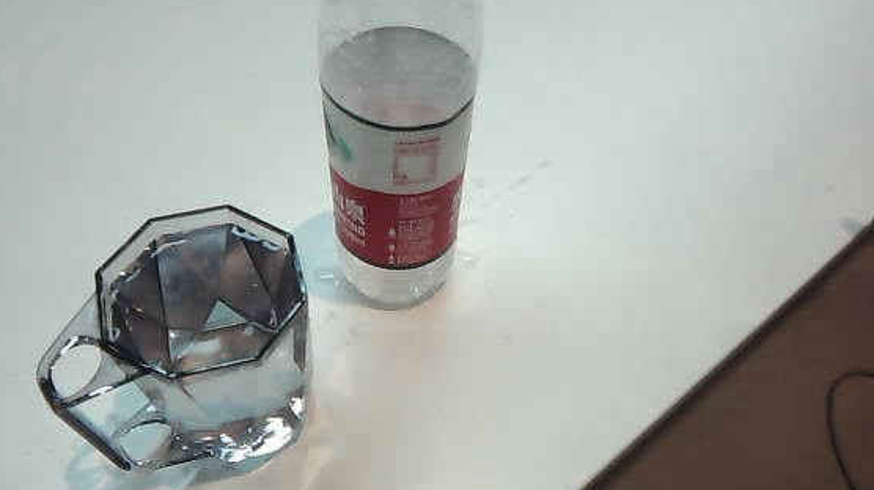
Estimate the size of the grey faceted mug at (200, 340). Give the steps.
Physical size ≈ 9.4 cm
Opposite edges: (55, 340), (307, 340)
Size in pixels = 307 - 55 = 252 px
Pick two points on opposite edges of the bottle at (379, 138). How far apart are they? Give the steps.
Physical size ≈ 6.0 cm
Opposite edges: (327, 138), (467, 138)
Size in pixels = 467 - 327 = 140 px
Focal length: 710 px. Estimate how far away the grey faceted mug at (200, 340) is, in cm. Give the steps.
Distance = focal length · physical size / size in pixels = 710 · 9.4 / 252 = 26.5 cm
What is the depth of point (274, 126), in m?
0.469
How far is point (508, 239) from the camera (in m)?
0.419
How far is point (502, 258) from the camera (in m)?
0.411
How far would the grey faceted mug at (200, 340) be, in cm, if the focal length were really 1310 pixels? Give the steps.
Distance = focal length · physical size / size in pixels = 1310 · 9.4 / 252 = 48.9 cm
